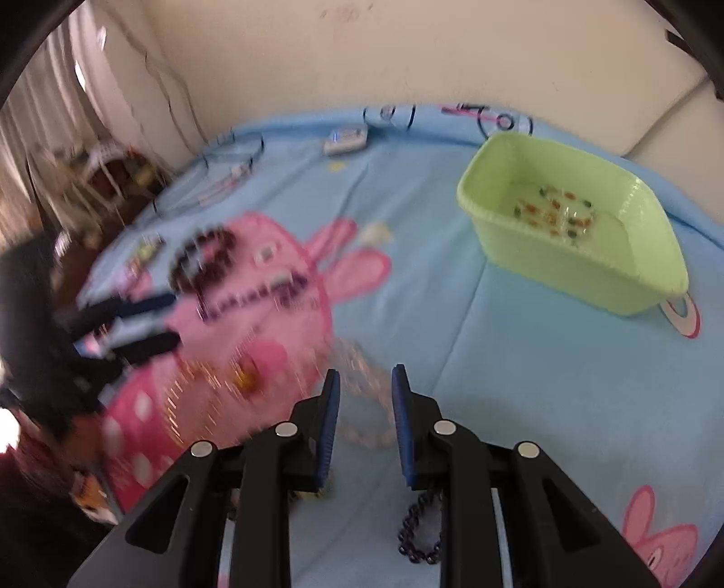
Query: Is the distance from the camera to the surface at 465,98 greater than the distance to the surface at 515,429?
a) Yes
b) No
Result: a) Yes
Query: Distance of the surface at 508,109 from the lens?
a) 50 centimetres
b) 24 centimetres
Result: b) 24 centimetres
Query: How much is the distance from the surface at 158,208 to the surface at 465,98?
a) 57 centimetres
b) 34 centimetres
c) 20 centimetres
d) 96 centimetres
Result: a) 57 centimetres
Query: Depth difference? the surface at 158,208 vs. the surface at 569,343.
a) 28 centimetres
b) 13 centimetres
c) 6 centimetres
Result: a) 28 centimetres
Query: Depth reading at the surface at 162,243?
a) 16 centimetres
b) 64 centimetres
c) 32 centimetres
d) 8 centimetres
Result: c) 32 centimetres
Query: Range to the surface at 412,505?
a) 11 centimetres
b) 22 centimetres
Result: a) 11 centimetres
